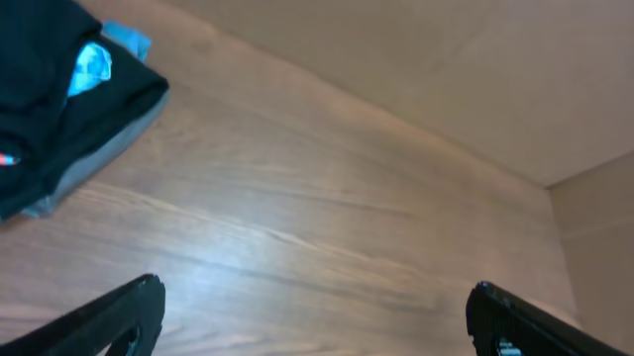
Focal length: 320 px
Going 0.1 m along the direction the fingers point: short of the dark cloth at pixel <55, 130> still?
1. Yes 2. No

1. Yes

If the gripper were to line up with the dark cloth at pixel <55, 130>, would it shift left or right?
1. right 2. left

2. left

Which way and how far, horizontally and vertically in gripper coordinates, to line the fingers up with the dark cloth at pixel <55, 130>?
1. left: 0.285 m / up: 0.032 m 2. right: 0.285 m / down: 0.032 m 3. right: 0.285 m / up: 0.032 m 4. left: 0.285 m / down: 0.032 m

4. left: 0.285 m / down: 0.032 m

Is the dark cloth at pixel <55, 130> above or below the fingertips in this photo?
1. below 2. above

2. above

